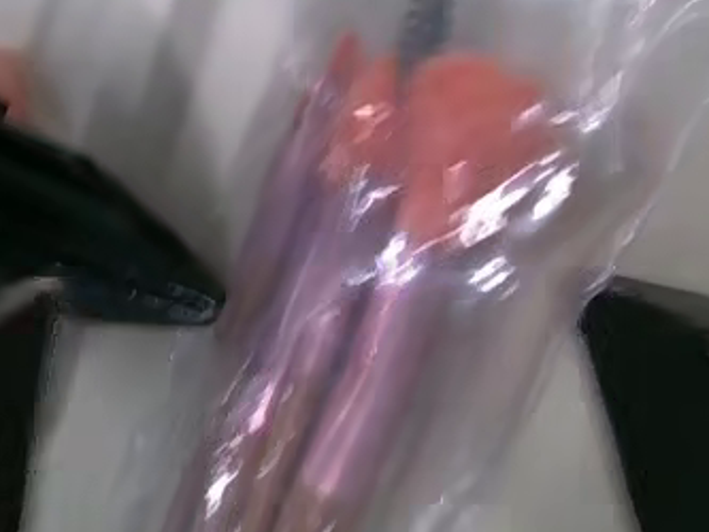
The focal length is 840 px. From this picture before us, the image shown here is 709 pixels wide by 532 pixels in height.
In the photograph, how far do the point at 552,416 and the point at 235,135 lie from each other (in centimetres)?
7.7

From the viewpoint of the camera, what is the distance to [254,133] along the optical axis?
14.9cm

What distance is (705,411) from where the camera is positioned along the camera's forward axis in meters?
0.08

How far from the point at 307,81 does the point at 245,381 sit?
0.05 metres

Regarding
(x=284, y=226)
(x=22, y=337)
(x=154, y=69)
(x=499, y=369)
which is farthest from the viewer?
(x=154, y=69)

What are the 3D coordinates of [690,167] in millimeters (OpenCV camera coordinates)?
(37, -11, 97)

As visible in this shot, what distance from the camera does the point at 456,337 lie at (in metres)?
0.12

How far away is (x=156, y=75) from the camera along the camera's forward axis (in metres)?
0.17

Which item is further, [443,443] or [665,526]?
[443,443]

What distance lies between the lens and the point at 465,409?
0.12 metres

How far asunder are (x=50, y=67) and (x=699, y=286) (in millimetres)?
165

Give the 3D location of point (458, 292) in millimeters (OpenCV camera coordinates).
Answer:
(14, 3, 115)

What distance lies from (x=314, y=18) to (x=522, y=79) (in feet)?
0.14

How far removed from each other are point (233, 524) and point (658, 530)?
75mm

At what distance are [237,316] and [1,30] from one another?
13.3 centimetres

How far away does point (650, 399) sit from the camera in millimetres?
91

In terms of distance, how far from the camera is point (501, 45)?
11.3 centimetres

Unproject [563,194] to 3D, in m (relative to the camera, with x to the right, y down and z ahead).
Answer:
(0.025, -0.009, 0.106)

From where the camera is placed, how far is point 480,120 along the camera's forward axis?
0.11 metres

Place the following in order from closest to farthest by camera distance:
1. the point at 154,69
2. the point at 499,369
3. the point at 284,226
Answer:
1. the point at 499,369
2. the point at 284,226
3. the point at 154,69

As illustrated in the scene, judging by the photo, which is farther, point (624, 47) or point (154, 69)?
point (154, 69)

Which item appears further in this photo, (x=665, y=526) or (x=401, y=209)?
(x=401, y=209)

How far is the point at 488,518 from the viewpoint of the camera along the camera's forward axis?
0.11 meters
